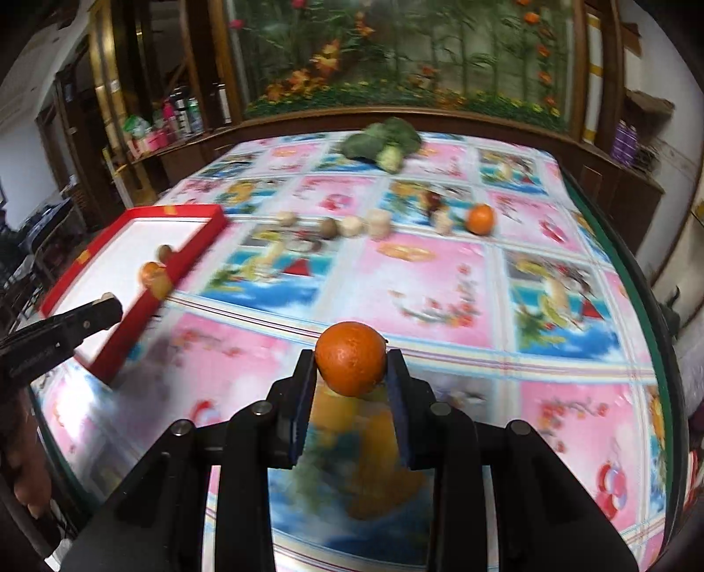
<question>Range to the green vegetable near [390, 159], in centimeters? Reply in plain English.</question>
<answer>The depth of the green vegetable near [390, 159] is 37.5 cm.</answer>
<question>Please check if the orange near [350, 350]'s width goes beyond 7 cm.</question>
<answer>Nope.</answer>
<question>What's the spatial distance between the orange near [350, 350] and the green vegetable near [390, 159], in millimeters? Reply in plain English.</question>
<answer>The green vegetable near [390, 159] lies at a distance from the orange near [350, 350] of about 356 mm.</answer>
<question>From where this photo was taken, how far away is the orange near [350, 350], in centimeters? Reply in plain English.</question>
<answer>Measured from the camera, the orange near [350, 350] is 10.3 cm away.</answer>
